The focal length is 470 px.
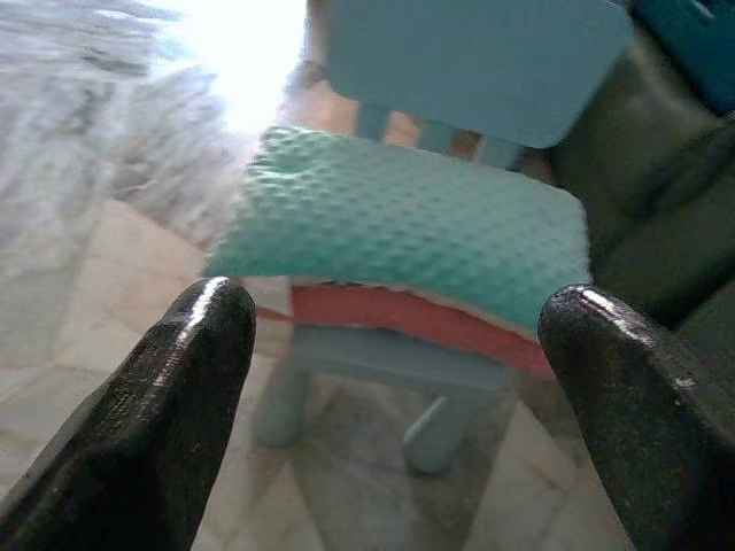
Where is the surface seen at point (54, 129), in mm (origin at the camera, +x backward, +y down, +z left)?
(-1138, -352, 784)

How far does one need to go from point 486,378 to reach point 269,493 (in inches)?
16.26

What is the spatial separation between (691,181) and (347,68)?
2.275 ft

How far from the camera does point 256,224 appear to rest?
49.3cm

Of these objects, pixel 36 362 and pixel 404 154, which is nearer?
pixel 404 154

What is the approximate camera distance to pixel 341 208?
1.630 feet

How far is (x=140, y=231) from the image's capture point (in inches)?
39.42

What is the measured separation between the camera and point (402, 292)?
515 mm

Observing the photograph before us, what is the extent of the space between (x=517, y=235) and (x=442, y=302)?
0.113m

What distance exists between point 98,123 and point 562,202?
1.157m

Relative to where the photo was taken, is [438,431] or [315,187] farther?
[438,431]

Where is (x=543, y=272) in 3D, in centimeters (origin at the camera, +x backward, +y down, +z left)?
(-50.7, 0.1, -18.9)

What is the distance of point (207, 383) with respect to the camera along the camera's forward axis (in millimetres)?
75

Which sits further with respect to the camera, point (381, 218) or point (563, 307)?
point (381, 218)

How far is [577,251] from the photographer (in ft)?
1.788

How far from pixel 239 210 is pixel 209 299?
44.2 cm

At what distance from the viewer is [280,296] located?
19.79 inches

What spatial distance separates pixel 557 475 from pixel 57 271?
104.1 cm

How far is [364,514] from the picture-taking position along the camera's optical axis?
2.517 feet

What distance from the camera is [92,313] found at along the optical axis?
0.866 meters

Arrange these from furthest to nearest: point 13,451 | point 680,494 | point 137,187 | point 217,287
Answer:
point 137,187
point 13,451
point 217,287
point 680,494

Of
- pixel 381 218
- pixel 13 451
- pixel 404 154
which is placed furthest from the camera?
pixel 13 451

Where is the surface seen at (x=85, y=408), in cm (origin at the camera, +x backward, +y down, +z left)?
(-6.1, 1.8, 3.8)
